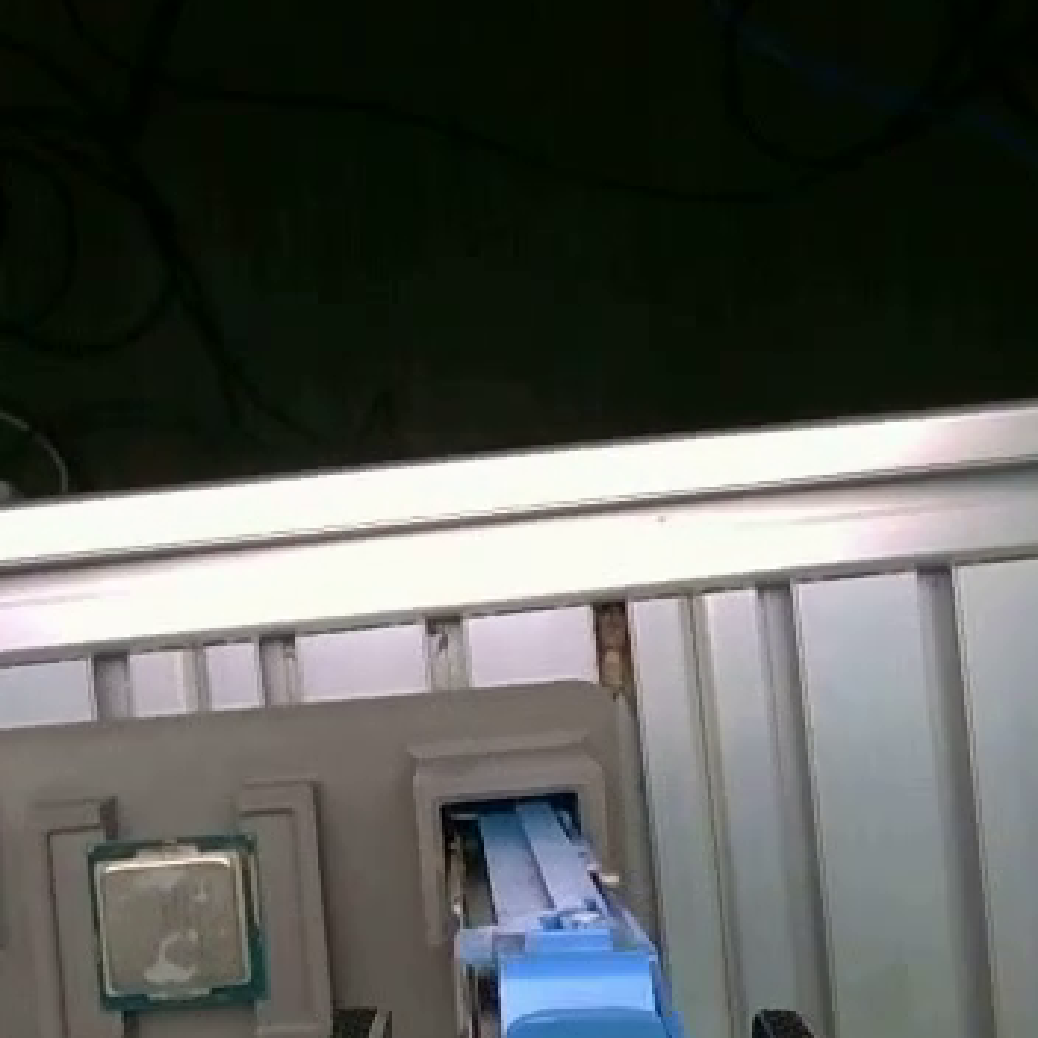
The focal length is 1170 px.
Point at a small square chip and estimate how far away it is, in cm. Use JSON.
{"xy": [175, 912], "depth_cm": 25.7}
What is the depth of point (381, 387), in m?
1.113
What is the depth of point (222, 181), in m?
1.106
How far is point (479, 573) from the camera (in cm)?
28.0
